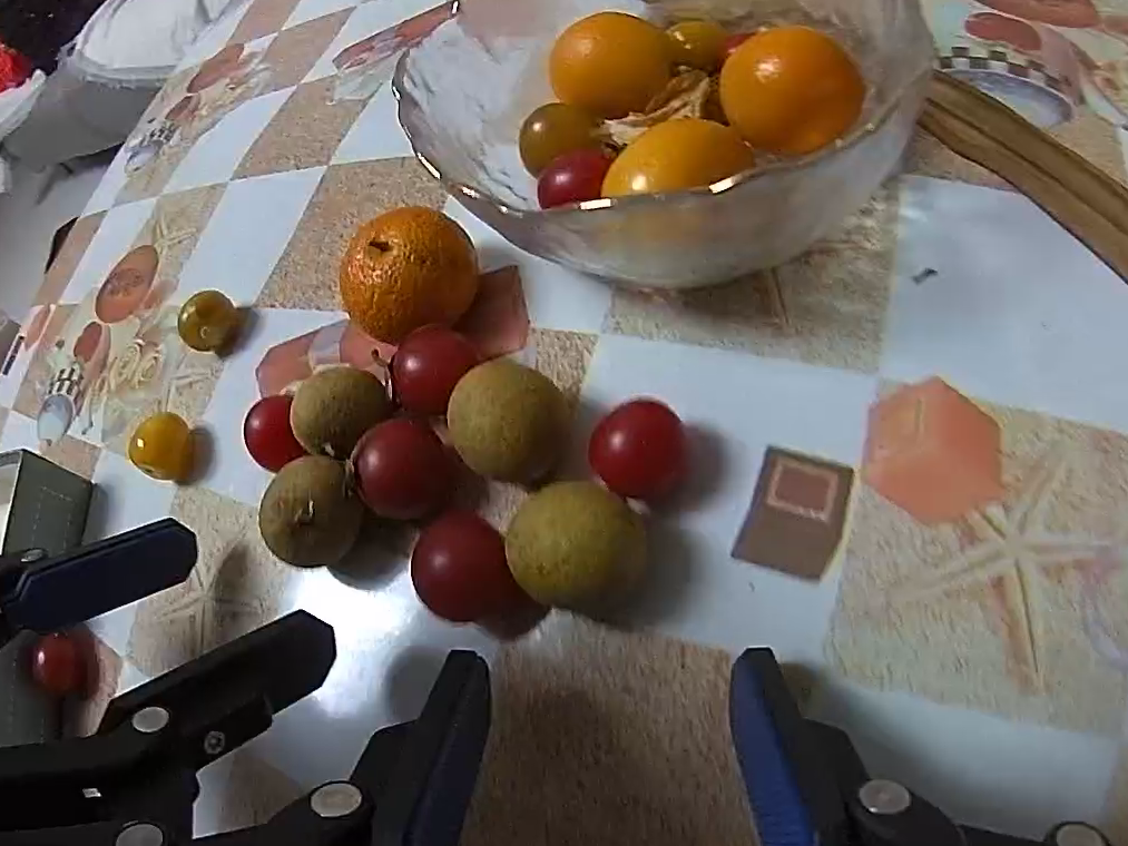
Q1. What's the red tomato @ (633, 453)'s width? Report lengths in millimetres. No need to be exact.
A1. 19

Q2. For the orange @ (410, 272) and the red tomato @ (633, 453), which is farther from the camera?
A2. orange

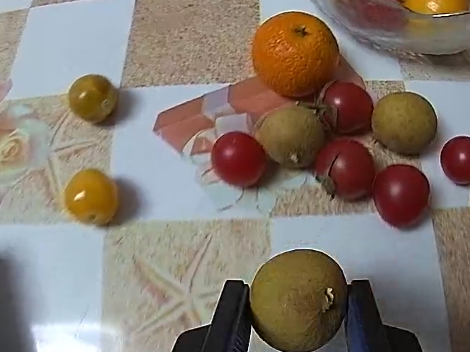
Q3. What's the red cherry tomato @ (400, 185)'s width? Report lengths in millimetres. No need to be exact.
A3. 21

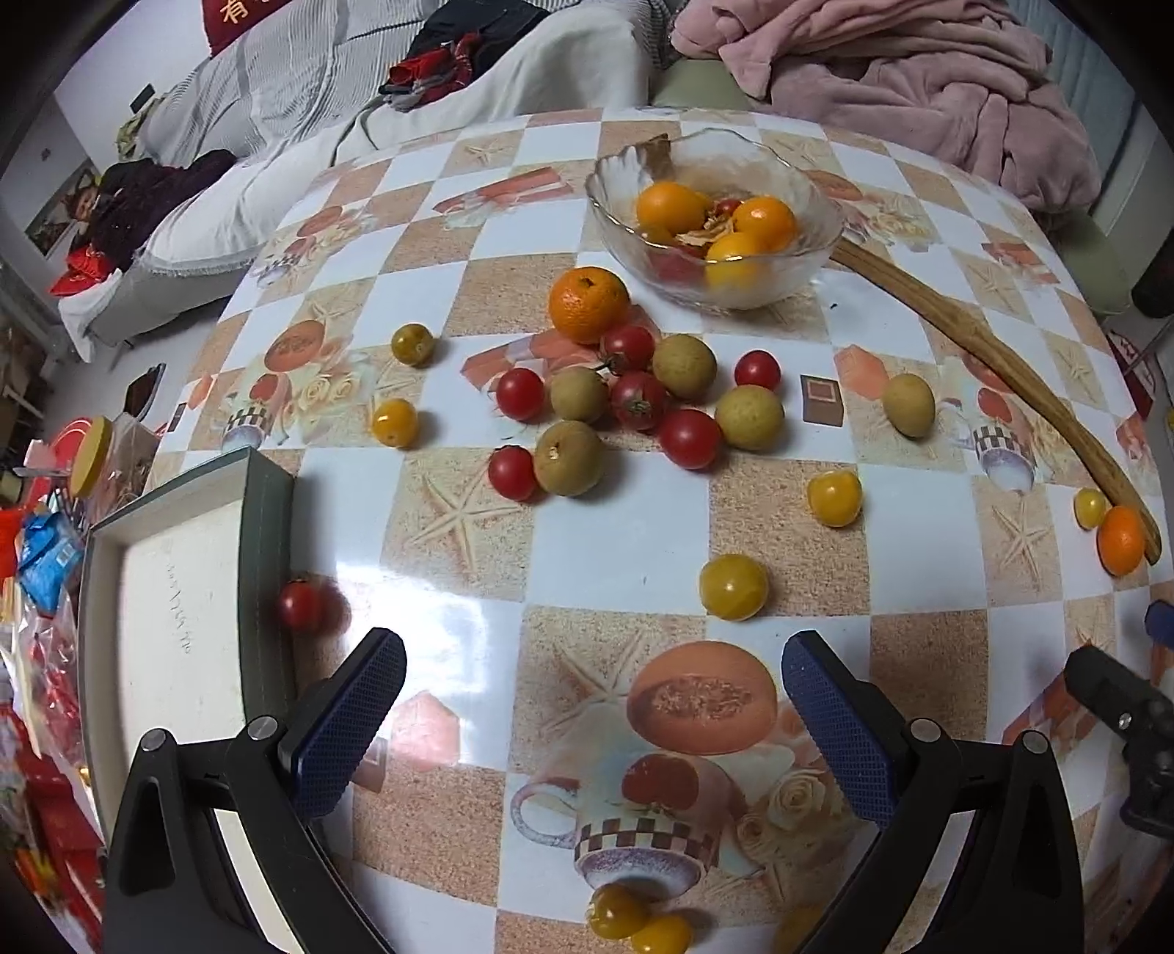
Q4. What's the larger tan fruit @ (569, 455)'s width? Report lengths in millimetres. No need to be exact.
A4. 25

